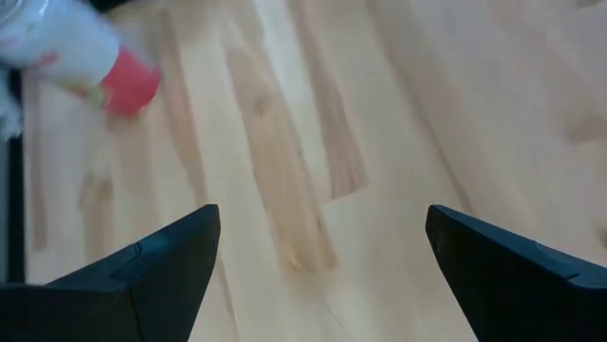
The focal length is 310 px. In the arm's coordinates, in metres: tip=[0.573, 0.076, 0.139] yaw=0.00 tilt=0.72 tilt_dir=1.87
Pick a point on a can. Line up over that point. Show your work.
Can: pixel (60, 42)
Spot straight below the gripper: (361, 249)
Error right in the picture ≈ -0.183 m
Error up in the picture ≈ 0.129 m
Picture right, in the arm's axes = (cos(yaw), sin(yaw)) = (cos(0.00), sin(0.00)) = (1.000, 0.000)
Picture up, in the arm's axes = (-sin(yaw), cos(yaw)) = (0.000, 1.000)
Move = error right × picture right + error up × picture up = -0.183 × (1.000, 0.000) + 0.129 × (0.000, 1.000) = (-0.183, 0.129) m
New position = tip + move = (0.573, 0.076) + (-0.183, 0.129) = (0.390, 0.205) m
Length of the move = √((-0.183)² + 0.129²) = 0.224 m
Lined up before the move (within 0.02 m)? 0.224 ≥ 0.02, so no
